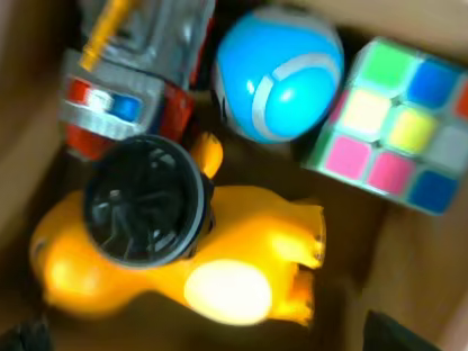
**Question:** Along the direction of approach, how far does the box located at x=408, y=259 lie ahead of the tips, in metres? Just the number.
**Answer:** 0.067

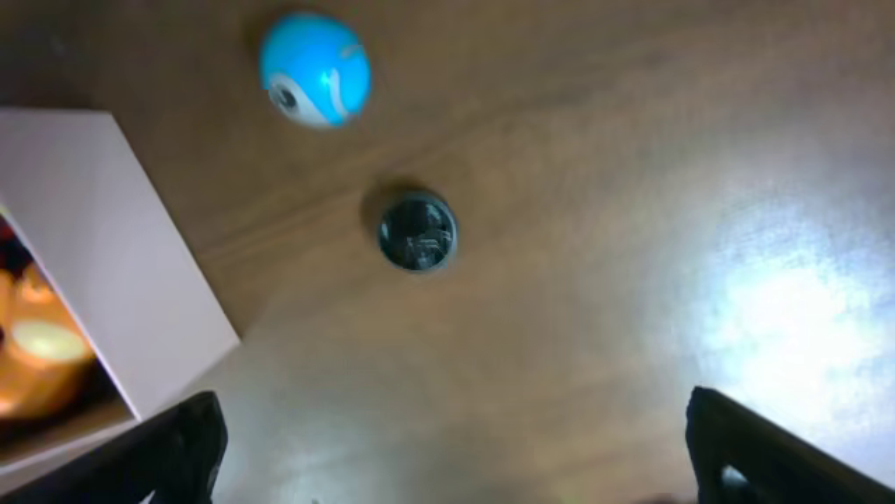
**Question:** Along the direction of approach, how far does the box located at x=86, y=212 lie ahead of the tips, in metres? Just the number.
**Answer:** 0.179

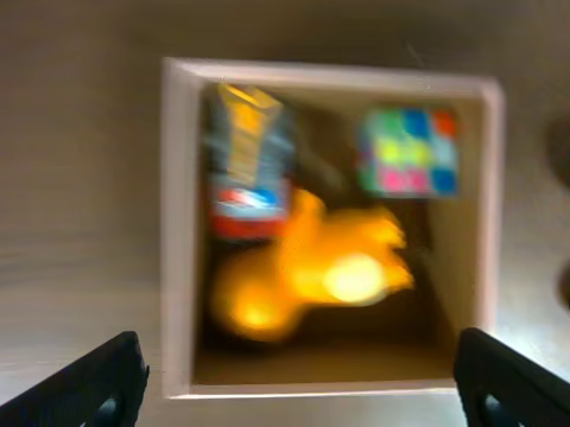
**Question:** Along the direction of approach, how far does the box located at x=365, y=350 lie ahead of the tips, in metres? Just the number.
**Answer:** 0.140

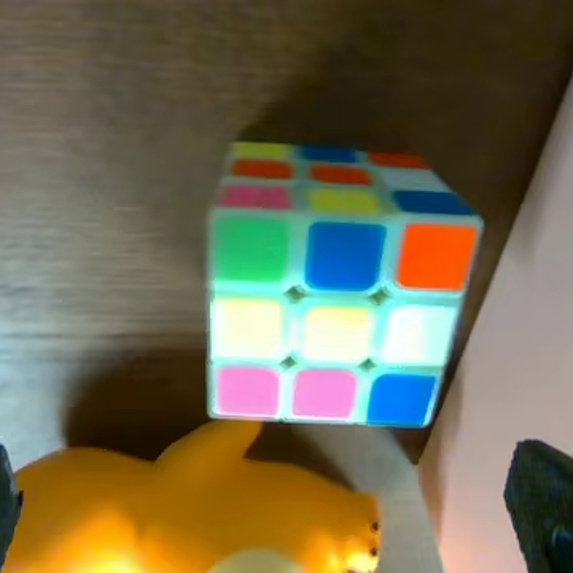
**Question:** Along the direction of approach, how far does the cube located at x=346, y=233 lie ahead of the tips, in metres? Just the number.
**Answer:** 0.031

